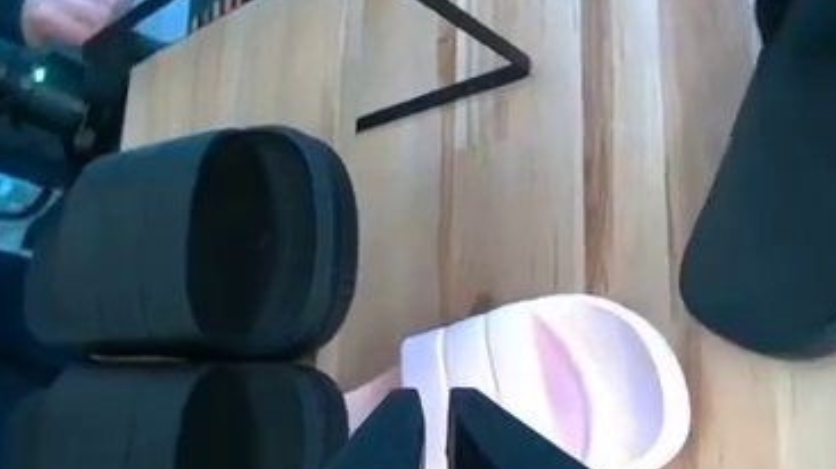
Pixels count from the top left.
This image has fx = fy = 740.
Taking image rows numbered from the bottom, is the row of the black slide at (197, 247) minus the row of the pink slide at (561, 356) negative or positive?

positive

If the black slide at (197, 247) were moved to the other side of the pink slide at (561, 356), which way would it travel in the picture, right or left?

right

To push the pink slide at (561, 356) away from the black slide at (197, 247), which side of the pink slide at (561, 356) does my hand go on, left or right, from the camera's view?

left

